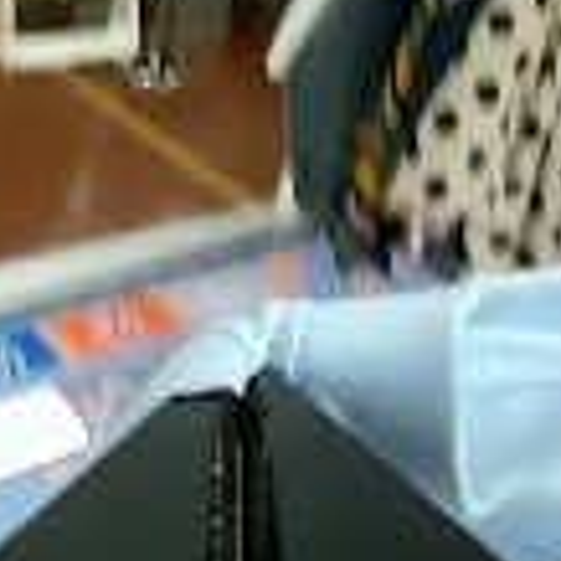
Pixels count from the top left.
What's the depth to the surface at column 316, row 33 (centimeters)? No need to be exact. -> 127 cm
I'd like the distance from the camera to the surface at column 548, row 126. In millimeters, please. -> 1211 mm
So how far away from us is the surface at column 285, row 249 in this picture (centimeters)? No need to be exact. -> 143 cm
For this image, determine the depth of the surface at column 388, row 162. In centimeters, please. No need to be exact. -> 122 cm
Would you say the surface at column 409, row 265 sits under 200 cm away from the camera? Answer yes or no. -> yes
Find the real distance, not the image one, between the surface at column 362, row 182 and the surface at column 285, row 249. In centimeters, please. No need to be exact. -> 20 cm
